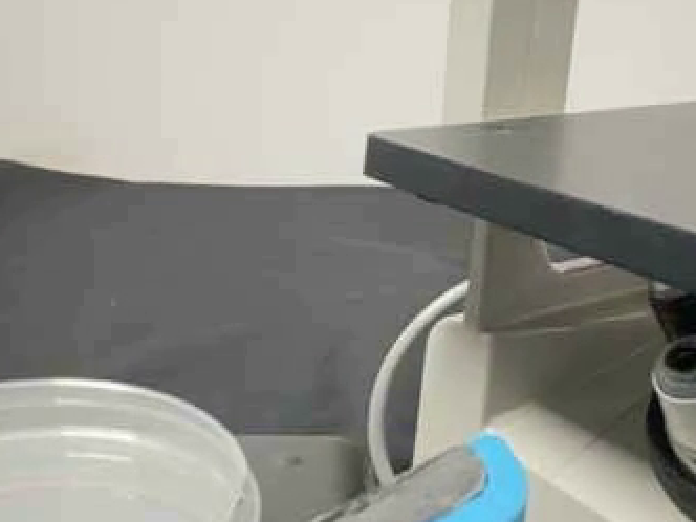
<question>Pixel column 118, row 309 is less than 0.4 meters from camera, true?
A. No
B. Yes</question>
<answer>A</answer>
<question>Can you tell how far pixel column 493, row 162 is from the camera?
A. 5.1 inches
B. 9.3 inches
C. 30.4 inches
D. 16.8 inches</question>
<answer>B</answer>
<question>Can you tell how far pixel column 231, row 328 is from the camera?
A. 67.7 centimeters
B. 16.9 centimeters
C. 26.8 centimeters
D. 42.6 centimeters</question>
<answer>A</answer>
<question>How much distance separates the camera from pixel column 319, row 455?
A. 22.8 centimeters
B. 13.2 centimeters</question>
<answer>A</answer>
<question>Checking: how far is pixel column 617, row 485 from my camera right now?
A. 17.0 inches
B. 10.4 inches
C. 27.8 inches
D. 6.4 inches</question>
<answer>B</answer>
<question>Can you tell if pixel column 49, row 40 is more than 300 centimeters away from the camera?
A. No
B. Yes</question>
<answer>A</answer>
